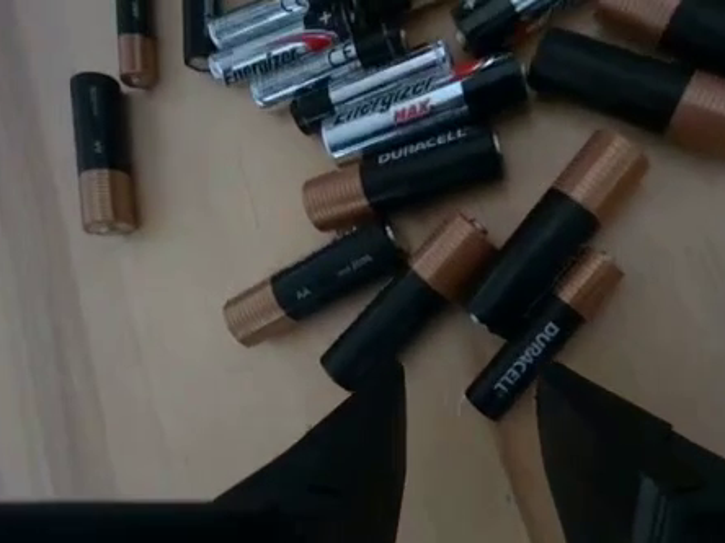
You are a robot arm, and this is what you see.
- One person says the copper-topped battery located at 100,108 is left of the black-and-copper battery located at 361,258 in the camera view; another says right. Which word did the correct person use: right or left?
[A] right [B] left
- [B] left
- If this photo were mirrored left-to-right, would the copper-topped battery located at 100,108 appear on the left or right of the black-and-copper battery located at 361,258?
[A] right [B] left
- [A] right
